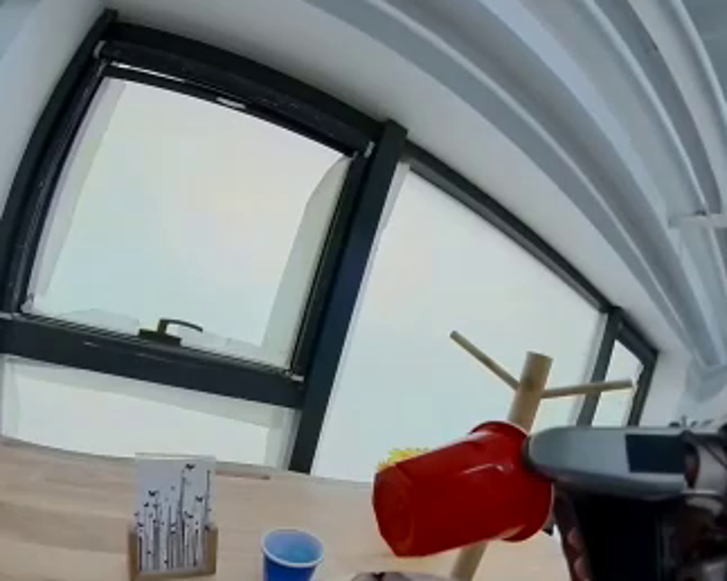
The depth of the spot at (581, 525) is 13.2 cm.
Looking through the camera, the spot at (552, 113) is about 110.7 cm away.
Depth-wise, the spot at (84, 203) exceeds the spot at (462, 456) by 66.9 cm.
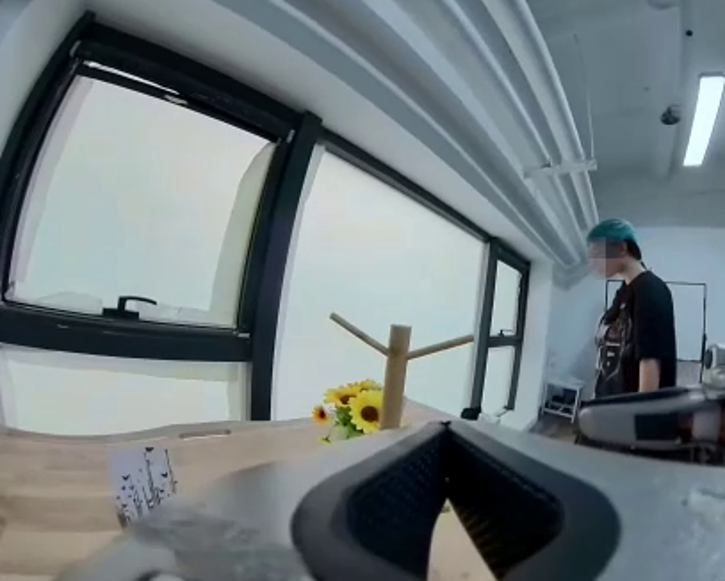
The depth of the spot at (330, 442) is 53.5 cm.
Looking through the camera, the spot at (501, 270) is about 218.0 cm away.
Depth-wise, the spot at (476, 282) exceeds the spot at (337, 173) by 77.9 cm.
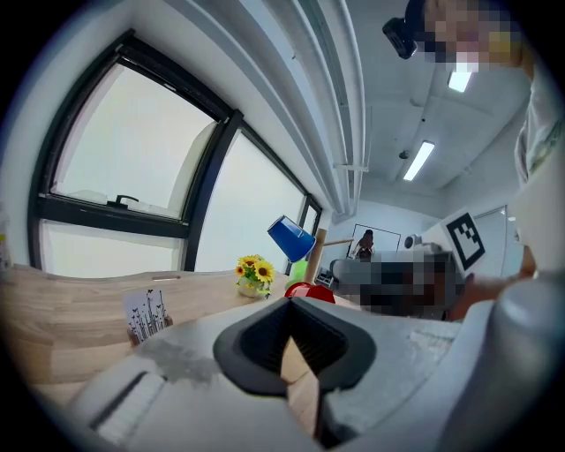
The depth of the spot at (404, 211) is 281.0 cm.
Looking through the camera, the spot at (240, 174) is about 105.0 cm away.
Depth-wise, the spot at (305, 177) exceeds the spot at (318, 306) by 155.4 cm.
